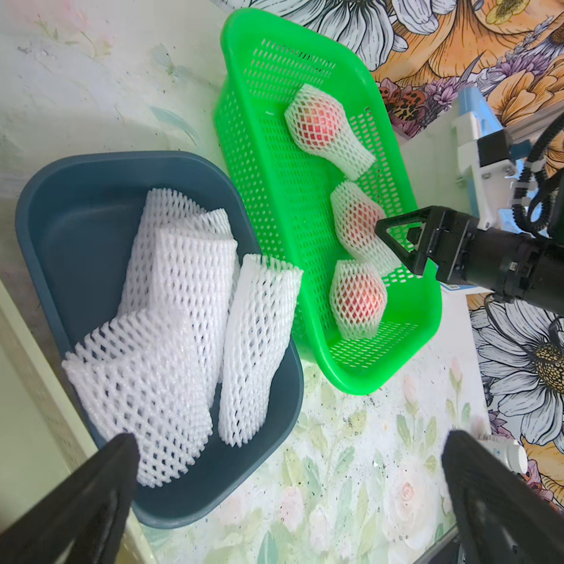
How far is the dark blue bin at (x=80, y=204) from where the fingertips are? 256mm
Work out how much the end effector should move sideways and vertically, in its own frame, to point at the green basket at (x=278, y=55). 19mm left, 133mm up
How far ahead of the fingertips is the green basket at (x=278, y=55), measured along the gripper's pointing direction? 374mm
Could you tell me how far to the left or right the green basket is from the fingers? 19mm left
